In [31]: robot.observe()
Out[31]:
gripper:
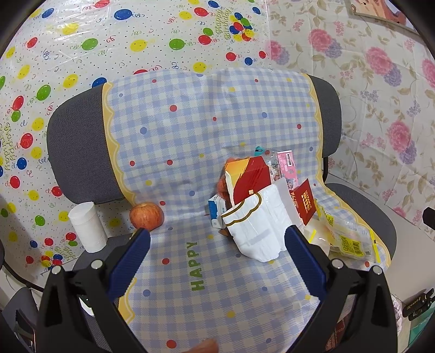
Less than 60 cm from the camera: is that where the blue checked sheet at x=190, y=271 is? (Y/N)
Y
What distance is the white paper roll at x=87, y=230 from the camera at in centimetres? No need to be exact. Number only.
28
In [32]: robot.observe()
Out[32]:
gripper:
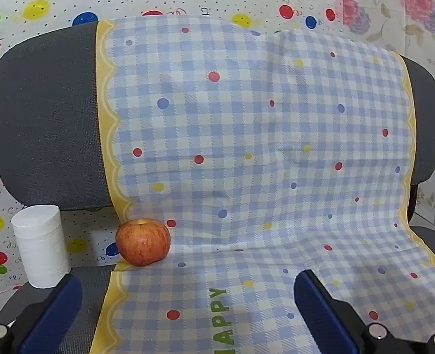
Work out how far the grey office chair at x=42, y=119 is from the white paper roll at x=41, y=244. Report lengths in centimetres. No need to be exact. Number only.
17
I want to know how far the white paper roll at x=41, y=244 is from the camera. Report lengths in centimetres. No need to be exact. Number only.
28
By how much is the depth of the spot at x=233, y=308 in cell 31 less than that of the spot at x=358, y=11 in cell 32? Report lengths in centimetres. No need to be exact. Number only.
41
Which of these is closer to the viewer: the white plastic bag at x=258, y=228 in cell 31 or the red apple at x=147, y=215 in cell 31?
white plastic bag
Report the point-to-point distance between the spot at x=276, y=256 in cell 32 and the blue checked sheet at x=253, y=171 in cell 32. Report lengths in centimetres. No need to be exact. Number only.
14
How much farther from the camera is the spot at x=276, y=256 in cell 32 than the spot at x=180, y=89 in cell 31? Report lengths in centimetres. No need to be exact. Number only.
9
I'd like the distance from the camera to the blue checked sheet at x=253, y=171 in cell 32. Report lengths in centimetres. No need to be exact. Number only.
39
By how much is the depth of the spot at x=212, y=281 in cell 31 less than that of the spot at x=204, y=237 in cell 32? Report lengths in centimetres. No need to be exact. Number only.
17
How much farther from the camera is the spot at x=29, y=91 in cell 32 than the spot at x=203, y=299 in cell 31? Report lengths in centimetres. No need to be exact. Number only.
7
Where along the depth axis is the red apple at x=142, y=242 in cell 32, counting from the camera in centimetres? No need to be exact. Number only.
35
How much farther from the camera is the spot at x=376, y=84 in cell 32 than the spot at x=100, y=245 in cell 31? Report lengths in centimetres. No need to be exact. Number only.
10
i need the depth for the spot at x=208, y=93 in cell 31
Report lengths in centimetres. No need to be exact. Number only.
33
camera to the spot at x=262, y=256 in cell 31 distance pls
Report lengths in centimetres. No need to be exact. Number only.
26
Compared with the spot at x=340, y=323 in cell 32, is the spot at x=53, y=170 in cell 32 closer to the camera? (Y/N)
N
